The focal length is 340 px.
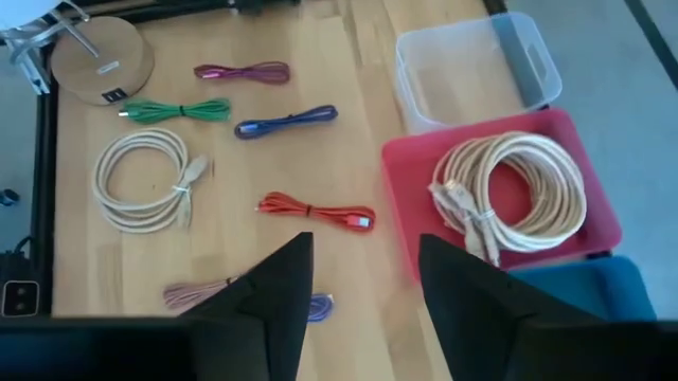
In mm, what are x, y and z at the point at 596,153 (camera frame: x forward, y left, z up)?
(1391, -1058, 140)

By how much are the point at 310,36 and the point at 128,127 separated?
0.321m

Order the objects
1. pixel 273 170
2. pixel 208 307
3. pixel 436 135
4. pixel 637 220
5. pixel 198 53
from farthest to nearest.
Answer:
pixel 637 220
pixel 198 53
pixel 273 170
pixel 436 135
pixel 208 307

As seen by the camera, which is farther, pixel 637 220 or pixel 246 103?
pixel 637 220

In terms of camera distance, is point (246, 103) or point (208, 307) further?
point (246, 103)

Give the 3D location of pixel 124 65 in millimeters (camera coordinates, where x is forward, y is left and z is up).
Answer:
(520, 325, 188)

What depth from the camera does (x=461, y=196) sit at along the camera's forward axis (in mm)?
401

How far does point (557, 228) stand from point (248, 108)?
1.462 feet

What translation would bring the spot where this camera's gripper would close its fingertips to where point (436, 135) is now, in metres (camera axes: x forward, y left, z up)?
(0.342, -0.120, 0.087)

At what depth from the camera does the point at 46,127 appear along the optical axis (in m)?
0.527

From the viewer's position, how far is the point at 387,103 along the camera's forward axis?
52.7 cm

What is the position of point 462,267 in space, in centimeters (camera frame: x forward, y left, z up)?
(8.1, -2.9, -1.8)

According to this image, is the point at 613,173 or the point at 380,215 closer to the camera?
the point at 380,215

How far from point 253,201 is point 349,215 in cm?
13.7

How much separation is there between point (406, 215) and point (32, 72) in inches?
24.07

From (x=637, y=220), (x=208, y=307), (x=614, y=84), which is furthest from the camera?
(x=614, y=84)

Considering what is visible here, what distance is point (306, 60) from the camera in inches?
21.74

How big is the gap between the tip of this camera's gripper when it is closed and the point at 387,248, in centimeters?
36.7

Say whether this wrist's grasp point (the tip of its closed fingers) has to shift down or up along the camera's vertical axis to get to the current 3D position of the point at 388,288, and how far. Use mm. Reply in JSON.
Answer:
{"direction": "down", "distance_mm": 113}

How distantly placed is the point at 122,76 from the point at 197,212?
24.1 cm

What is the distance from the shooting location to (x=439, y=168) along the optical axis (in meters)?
0.465

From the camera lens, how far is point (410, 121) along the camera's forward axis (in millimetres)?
503

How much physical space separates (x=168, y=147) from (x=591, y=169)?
0.574 m

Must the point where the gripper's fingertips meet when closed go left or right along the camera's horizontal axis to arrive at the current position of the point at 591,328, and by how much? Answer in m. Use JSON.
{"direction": "right", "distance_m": 0.024}

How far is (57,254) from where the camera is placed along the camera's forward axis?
1.547ft

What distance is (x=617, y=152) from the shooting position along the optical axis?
1392 mm

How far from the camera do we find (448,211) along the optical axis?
44.2 centimetres
